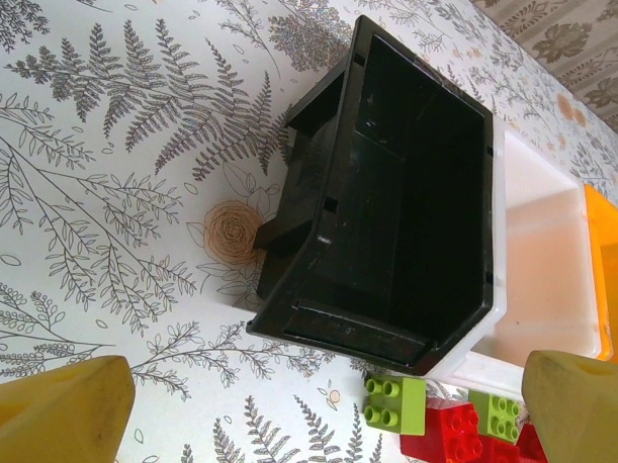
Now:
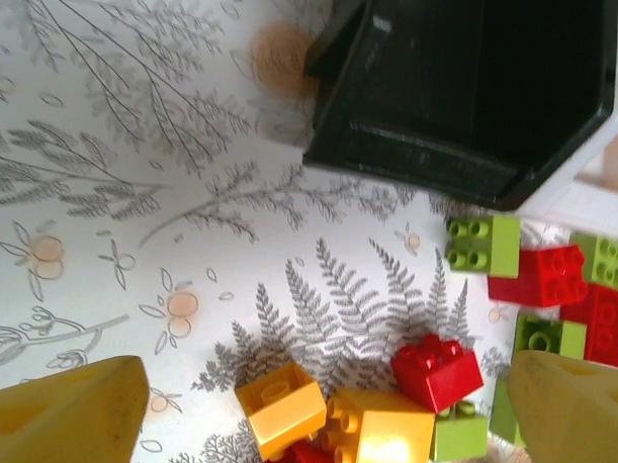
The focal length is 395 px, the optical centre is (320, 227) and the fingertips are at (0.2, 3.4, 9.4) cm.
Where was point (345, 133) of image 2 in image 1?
[286, 312]
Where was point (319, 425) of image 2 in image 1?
out of view
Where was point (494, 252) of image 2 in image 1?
[403, 412]
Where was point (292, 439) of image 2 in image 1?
out of view
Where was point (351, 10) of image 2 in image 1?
[300, 221]
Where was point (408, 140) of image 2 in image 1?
[338, 316]
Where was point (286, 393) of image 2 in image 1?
out of view
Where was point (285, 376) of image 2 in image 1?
out of view
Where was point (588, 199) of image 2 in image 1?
[481, 366]
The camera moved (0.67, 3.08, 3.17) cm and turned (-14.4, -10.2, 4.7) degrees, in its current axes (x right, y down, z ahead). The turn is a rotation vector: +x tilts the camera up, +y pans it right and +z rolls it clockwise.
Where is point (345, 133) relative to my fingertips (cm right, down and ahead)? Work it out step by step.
In image 1: (286, 312)
Lens distortion: small
With the camera's turn undone = (286, 312) rotated by (14.4, 10.2, -4.7) degrees = (360, 211)
Disparity in y = 211 - 133 = 78 px
Pixels from centre = 211 - 227 = -16 px
Depth = (focal length × move down - pixels from centre × move ahead) / disparity = (395 × 3.08 - (-16) × 3.17) / 78 = (1216.6 - (-50.72)) / 78 = 1267.32 / 78 = 16.2 cm
Right of the camera = (x - centre x) × depth / focal length = (345 - 320) × 16.2 / 395 = 1.0 cm
Down from the camera = (y - centre y) × depth / focal length = (133 - 227) × 16.2 / 395 = -3.9 cm
Offset = (right, down, depth) - fingertips = (1.0, -3.9, 16.2) - (0.2, 3.4, 9.4) = (0.8, -7.3, 6.8) cm
Between the fingers? no
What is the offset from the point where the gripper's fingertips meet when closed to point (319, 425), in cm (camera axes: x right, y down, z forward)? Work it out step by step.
In image 1: out of view, so can't triangulate
Depth by eye ≈ 16.9 cm
Right of the camera = (x - centre x) × depth / focal length = (319 - 320) × 16.9 / 395 = 0.0 cm
Down from the camera = (y - centre y) × depth / focal length = (425 - 227) × 16.9 / 395 = 8.5 cm
Offset = (right, down, depth) - fingertips = (0.0, 8.5, 16.9) - (0.2, 3.4, 9.4) = (-0.2, 5.1, 7.5) cm
Between the fingers? no
